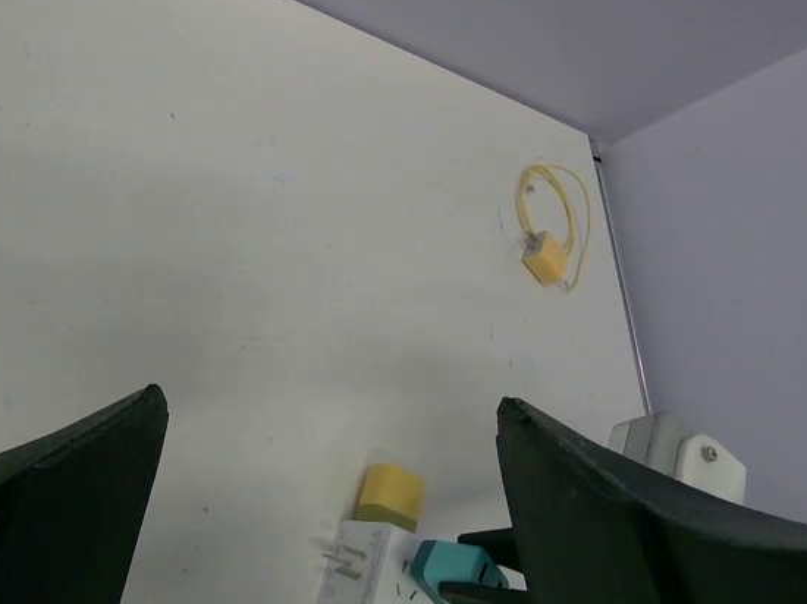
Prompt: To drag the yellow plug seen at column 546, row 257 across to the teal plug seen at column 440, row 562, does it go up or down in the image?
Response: down

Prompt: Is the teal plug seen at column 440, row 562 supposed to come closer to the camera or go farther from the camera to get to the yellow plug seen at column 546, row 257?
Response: farther

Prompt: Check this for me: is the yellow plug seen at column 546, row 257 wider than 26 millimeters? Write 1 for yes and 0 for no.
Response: 1

